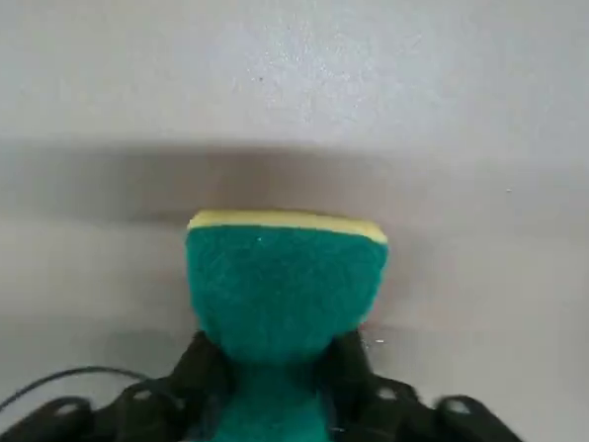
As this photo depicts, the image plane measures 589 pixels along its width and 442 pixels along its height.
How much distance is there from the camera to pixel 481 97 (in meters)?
0.15

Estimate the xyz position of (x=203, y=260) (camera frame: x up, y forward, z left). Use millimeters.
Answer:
(-13, 123, 29)

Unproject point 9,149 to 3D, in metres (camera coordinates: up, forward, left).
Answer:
(0.026, 0.144, 0.106)

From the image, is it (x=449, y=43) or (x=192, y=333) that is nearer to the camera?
(x=449, y=43)

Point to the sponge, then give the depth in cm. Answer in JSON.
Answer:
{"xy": [286, 290], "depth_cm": 12.3}

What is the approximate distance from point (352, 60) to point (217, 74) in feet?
0.16

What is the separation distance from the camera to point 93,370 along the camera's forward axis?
165 millimetres

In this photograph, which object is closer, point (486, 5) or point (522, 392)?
point (486, 5)

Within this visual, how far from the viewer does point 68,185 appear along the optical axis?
14.7 cm

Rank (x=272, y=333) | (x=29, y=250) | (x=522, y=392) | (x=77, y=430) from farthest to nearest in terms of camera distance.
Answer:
1. (x=522, y=392)
2. (x=29, y=250)
3. (x=272, y=333)
4. (x=77, y=430)

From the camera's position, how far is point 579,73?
14.5 cm

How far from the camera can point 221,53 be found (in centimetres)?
13.9

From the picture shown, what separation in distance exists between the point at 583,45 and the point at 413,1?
0.07 meters

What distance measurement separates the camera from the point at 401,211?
0.15 meters

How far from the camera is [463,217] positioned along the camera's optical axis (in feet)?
0.51

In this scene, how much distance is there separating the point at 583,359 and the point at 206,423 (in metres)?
0.17

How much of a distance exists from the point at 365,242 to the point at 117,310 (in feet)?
0.35

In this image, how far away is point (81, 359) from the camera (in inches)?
6.45
